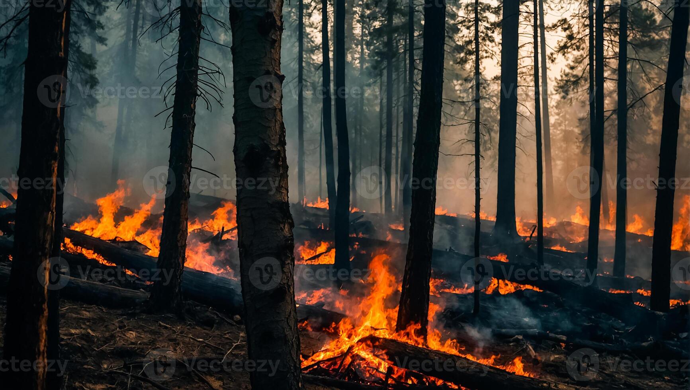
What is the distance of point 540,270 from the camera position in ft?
37.3

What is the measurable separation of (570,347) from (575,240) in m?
15.3

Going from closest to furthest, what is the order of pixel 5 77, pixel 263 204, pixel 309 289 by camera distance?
pixel 263 204 < pixel 309 289 < pixel 5 77

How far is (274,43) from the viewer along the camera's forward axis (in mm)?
3467

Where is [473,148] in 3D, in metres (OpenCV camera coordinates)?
(14.37, -5.24, 45.78)

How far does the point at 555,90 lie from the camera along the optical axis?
72.8 ft

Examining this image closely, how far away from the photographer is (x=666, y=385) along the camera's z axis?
21.9 feet

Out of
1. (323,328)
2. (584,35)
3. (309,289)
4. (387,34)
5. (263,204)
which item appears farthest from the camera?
(387,34)

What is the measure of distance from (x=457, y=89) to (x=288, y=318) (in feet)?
128

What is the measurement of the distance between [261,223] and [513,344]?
6.58 m

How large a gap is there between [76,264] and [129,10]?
2869 centimetres

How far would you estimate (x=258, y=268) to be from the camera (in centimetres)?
328

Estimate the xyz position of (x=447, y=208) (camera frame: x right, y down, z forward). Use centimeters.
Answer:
(1158, 155, 4606)

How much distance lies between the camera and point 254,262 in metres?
3.26

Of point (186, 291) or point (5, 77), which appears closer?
point (186, 291)

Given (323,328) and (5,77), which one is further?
(5,77)

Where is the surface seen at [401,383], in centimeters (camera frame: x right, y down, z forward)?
(75, 248, 538)

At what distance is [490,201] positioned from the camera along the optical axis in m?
51.4

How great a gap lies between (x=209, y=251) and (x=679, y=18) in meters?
14.2

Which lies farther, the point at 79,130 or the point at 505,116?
the point at 79,130

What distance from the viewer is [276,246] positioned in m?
3.30

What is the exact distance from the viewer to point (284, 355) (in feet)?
10.8

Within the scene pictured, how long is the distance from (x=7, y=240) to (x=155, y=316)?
14.2ft
